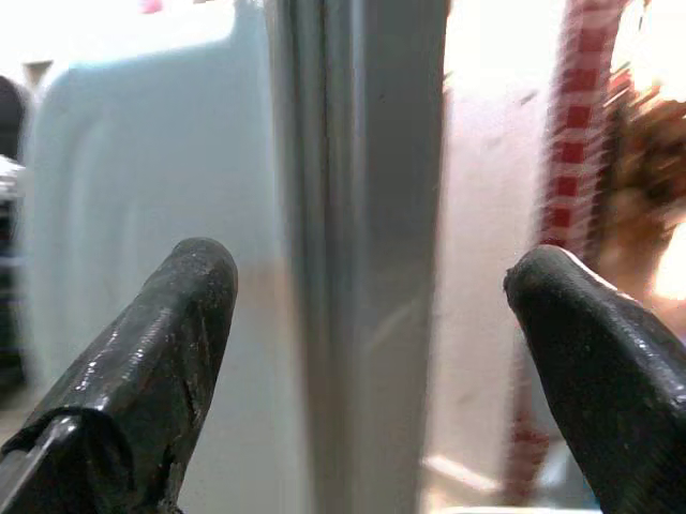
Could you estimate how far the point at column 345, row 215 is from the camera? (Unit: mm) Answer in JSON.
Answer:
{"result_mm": 108}
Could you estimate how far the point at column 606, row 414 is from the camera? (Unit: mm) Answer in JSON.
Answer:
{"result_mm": 69}
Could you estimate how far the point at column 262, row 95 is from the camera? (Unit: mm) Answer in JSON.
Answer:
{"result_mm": 111}
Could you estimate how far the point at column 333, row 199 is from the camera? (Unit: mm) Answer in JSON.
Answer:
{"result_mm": 107}
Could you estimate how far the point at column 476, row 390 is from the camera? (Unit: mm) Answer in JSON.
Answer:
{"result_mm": 896}
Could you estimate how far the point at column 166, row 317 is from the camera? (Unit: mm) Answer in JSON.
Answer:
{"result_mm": 66}
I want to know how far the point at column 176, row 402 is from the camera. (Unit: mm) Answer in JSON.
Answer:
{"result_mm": 66}
